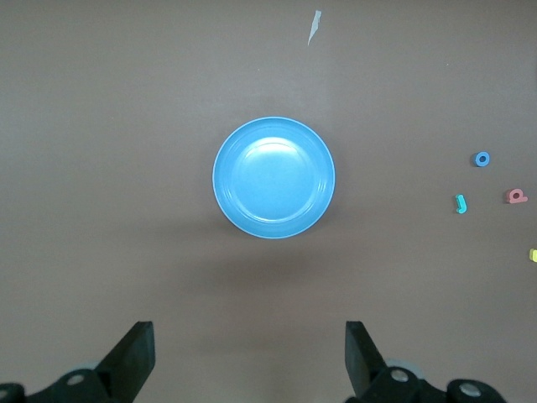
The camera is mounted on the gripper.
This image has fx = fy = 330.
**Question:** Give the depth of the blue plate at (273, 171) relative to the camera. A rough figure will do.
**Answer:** 0.54 meters

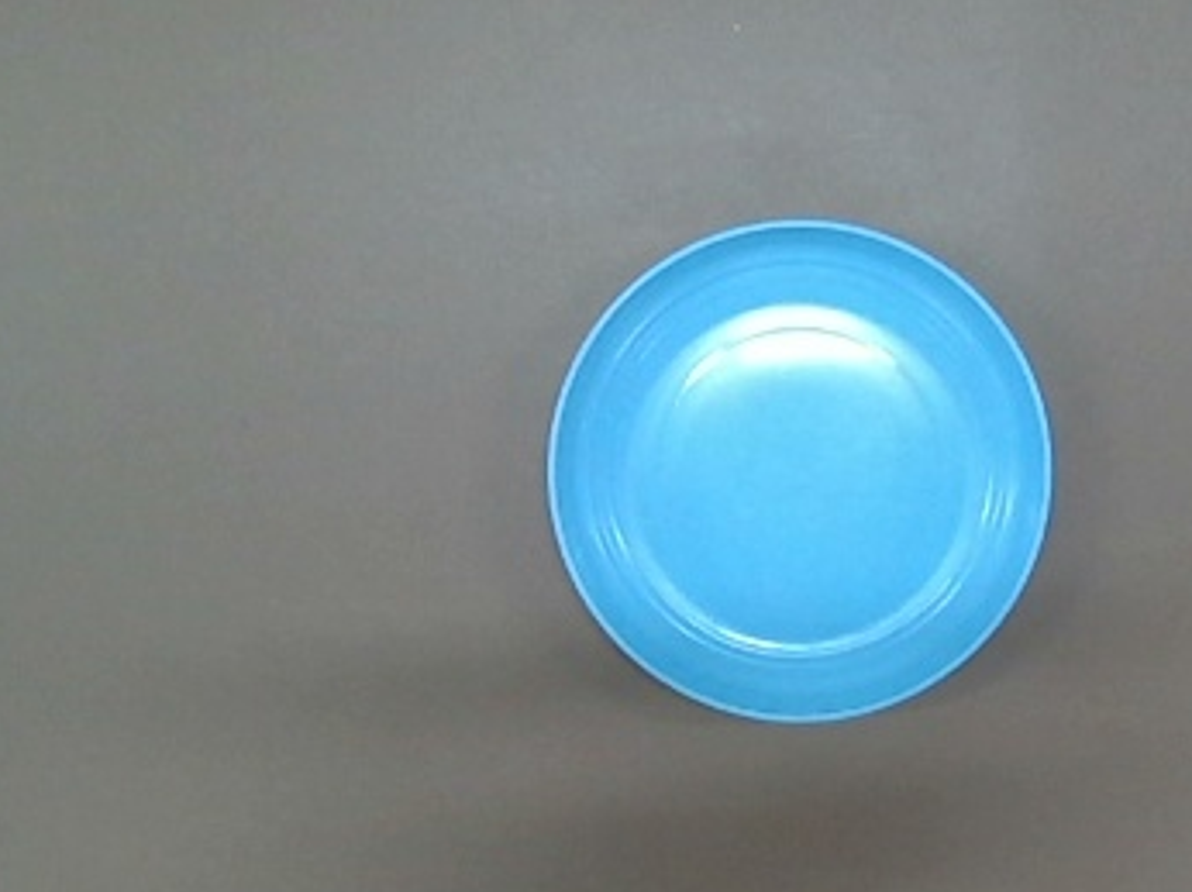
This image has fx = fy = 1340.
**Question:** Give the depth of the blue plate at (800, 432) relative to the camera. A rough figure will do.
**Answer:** 0.54 meters

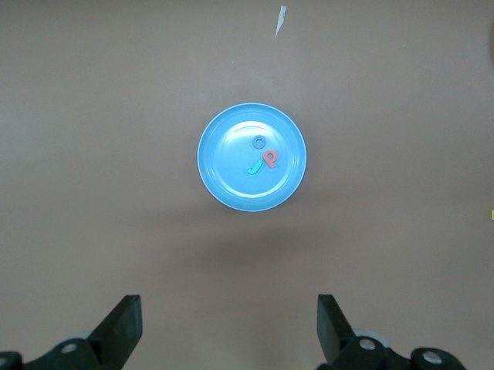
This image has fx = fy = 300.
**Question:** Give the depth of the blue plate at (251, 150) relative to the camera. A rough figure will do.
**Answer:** 0.56 meters

